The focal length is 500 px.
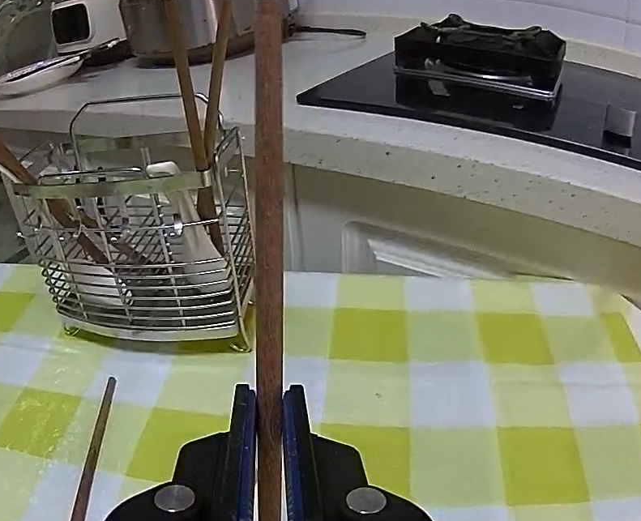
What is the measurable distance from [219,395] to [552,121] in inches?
16.24

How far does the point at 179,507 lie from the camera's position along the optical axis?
2.79 inches

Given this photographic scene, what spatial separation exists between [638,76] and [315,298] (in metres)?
0.744

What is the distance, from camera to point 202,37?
0.751 metres

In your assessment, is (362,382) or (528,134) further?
(528,134)

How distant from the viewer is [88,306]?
0.344m

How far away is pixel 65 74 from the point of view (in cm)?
80.6

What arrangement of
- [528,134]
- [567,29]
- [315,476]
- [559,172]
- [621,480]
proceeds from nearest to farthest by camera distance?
[315,476], [621,480], [559,172], [528,134], [567,29]

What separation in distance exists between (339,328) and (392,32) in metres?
0.761

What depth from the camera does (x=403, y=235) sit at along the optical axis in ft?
1.650

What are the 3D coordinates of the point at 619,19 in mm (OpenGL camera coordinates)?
(548, 432, -704)

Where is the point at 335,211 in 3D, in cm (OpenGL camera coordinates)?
(1.6, 5.2, -52.7)

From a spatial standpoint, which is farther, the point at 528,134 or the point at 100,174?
the point at 528,134

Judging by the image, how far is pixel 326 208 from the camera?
20.88 inches

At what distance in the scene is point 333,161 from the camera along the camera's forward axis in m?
0.464

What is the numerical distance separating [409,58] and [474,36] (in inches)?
3.73

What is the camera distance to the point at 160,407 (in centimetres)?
31.2

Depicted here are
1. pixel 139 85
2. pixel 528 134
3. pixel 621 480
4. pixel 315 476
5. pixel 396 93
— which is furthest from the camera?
pixel 139 85

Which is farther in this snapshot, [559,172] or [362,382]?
[559,172]

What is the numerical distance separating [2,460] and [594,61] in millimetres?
987

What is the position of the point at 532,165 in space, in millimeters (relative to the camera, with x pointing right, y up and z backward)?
(177, 79, -384)

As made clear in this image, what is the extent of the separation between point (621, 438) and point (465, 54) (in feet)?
1.532

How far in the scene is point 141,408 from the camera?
0.311m
